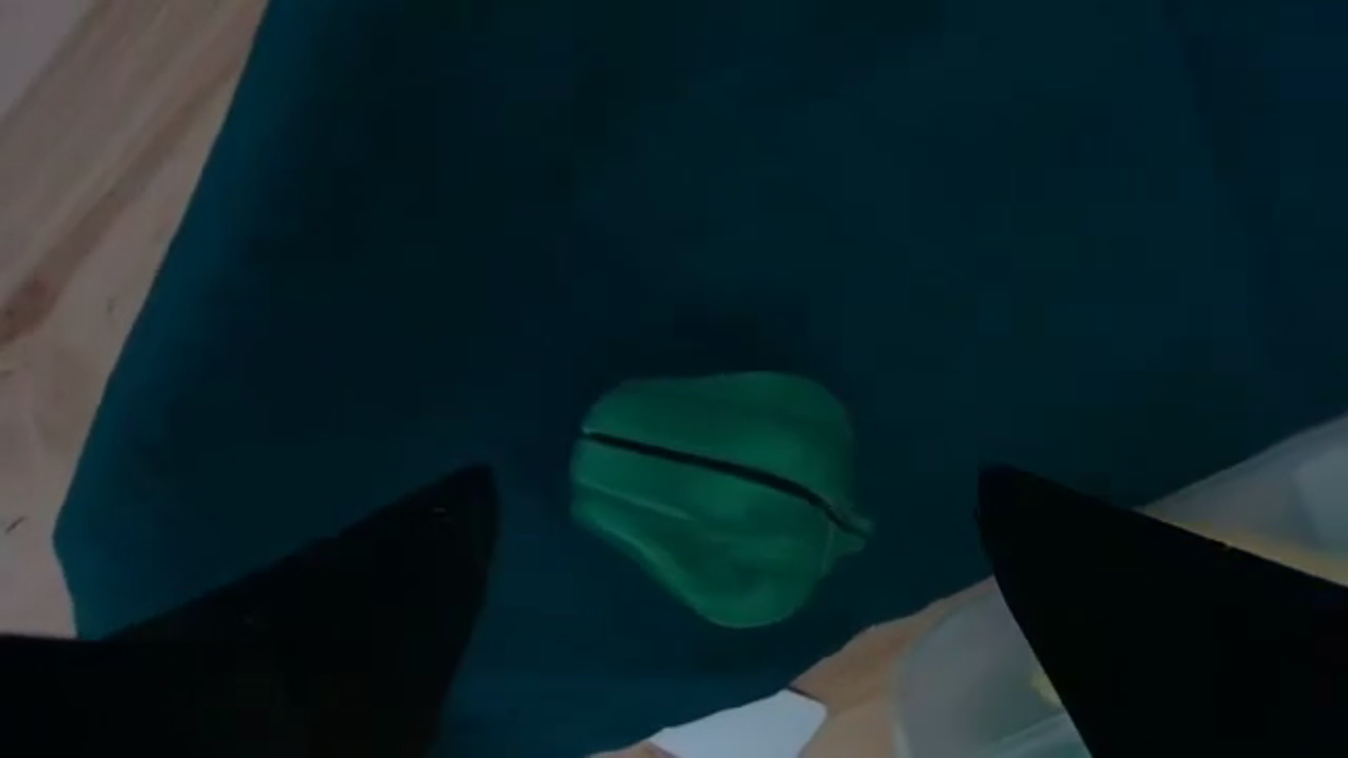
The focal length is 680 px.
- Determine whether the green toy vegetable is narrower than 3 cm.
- No.
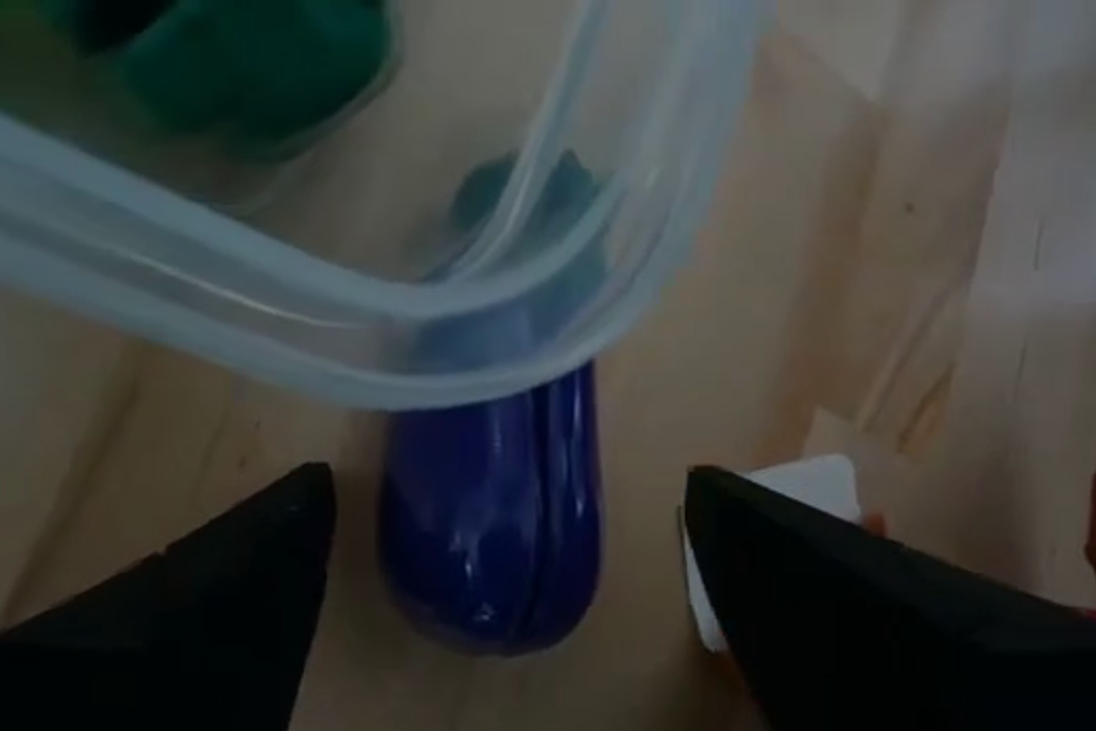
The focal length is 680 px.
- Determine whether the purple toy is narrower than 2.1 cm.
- No.
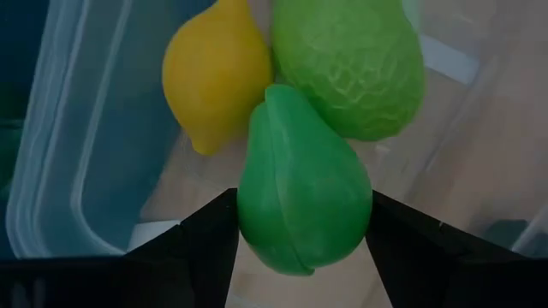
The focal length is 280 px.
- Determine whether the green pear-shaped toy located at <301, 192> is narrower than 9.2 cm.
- Yes.
